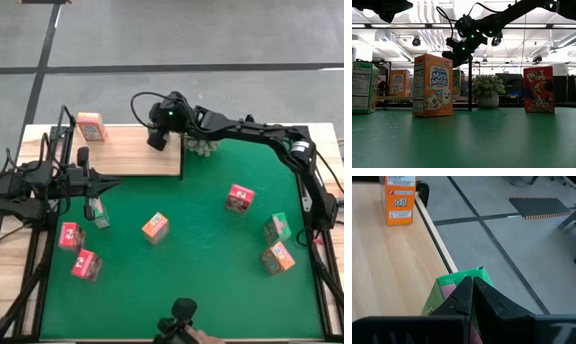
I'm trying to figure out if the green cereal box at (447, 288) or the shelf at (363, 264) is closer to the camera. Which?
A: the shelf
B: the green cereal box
B

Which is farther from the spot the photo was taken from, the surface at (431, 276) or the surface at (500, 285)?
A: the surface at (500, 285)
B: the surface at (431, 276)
A

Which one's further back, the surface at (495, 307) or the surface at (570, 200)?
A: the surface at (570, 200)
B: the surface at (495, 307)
A

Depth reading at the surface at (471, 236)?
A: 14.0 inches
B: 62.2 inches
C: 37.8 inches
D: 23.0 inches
B

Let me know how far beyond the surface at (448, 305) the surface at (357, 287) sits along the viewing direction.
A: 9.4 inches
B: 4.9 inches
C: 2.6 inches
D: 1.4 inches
B

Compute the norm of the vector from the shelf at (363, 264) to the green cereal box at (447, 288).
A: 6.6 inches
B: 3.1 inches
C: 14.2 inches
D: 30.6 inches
A

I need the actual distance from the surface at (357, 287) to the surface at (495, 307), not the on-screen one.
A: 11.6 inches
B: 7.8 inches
B

